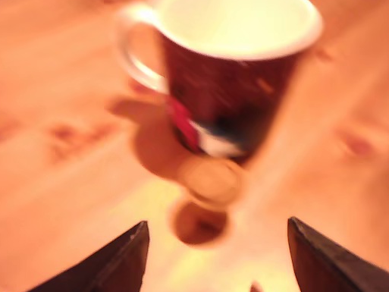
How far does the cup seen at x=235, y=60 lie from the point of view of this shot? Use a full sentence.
The z-distance from the camera to the cup seen at x=235, y=60 is 144 millimetres.

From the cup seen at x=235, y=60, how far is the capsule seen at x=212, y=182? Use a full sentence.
The distance of the cup seen at x=235, y=60 from the capsule seen at x=212, y=182 is about 56 millimetres.

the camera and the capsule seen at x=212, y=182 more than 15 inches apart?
no

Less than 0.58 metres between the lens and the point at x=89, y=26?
yes

